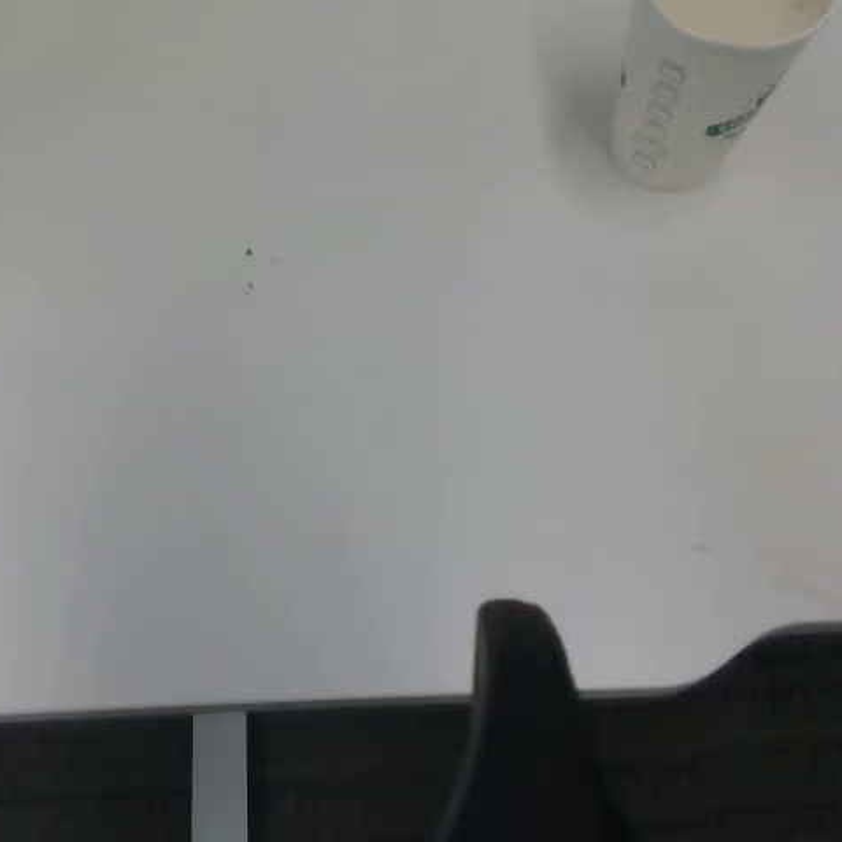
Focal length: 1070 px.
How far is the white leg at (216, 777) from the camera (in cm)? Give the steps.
Real span ≈ 6.3 cm
Endpoints: (193, 777), (246, 777)
Span in the image = 246 - 193 = 53 px
Depth = focal length * real span / span in the image = 1070 * 6.3 / 53 = 127.2 cm
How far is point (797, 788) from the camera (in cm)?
126.9
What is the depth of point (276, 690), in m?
0.472
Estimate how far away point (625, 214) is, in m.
0.571
